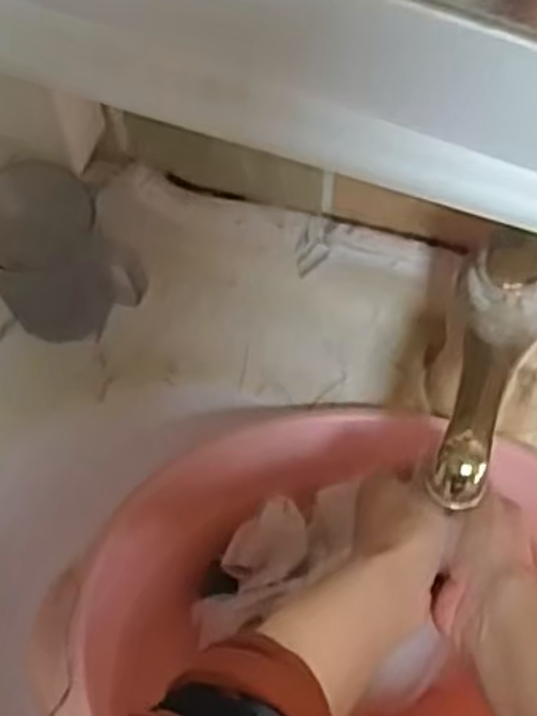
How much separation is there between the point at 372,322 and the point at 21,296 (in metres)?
0.240

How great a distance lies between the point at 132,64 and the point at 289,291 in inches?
10.49

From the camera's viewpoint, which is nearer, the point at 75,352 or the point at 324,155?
the point at 324,155

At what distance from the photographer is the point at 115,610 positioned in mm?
544

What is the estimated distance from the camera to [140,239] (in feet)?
2.226

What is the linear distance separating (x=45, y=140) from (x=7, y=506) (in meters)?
0.236

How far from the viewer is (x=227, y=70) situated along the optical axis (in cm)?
42.2

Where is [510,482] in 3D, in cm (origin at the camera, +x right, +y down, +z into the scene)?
(16.2, 8.3, 61.7)

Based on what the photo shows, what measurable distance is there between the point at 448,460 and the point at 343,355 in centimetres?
20.6

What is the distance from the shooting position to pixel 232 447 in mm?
604

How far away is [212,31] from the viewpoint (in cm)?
41.1

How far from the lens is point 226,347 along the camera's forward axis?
67.5 centimetres

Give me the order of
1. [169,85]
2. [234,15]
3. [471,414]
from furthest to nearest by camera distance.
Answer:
1. [471,414]
2. [169,85]
3. [234,15]

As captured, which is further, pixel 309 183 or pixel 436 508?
pixel 309 183

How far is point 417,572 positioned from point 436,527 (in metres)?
0.030

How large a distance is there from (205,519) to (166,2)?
0.314m

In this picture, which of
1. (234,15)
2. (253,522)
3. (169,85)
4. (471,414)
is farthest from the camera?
(253,522)

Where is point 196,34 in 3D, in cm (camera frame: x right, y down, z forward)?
(-3.0, -13.6, 41.7)

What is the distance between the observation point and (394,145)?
0.402m

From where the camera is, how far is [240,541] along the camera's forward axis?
2.043ft

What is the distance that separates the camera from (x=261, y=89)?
16.46 inches

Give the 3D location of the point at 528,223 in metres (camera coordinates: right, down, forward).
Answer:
(0.107, -0.055, 0.387)

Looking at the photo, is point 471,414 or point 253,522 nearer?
point 471,414
